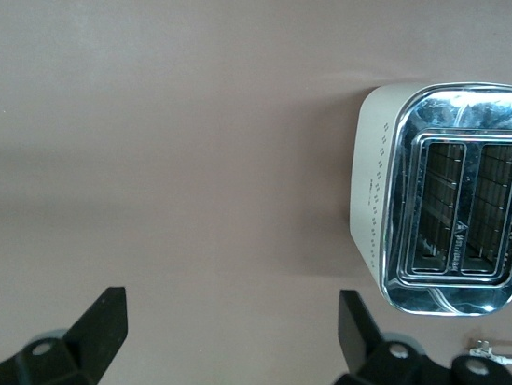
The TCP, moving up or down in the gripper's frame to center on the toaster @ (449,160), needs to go 42 millimeters up.
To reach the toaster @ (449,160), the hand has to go right.
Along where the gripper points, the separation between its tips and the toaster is 205 millimeters.
